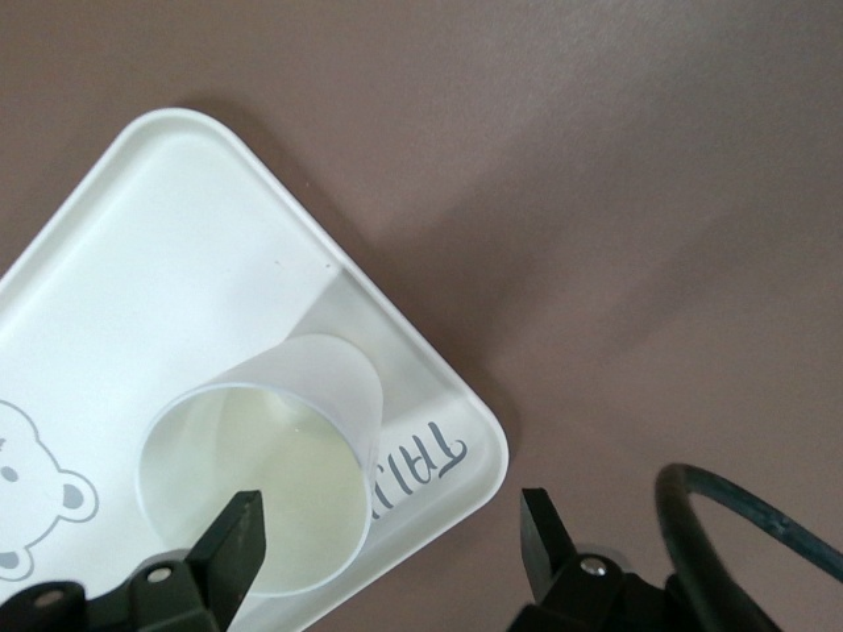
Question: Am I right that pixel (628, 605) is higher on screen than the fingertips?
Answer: no

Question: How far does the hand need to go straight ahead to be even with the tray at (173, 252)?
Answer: 7.0 cm

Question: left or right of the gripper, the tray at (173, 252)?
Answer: left

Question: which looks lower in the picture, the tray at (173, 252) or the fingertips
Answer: the fingertips

